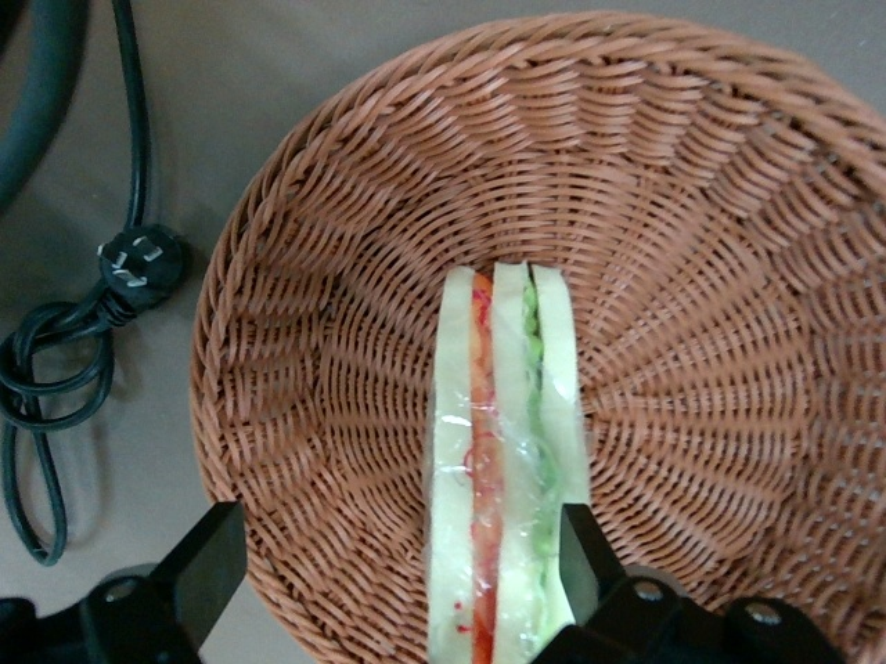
Seen from the wrist camera, the sandwich at x=504, y=457 is offset from the fingertips by three centimetres to the right.
The range from the camera to the sandwich at x=504, y=457 is seventeen centimetres.
To point right at the sandwich at x=504, y=457, the image-frame shift for the gripper is up.
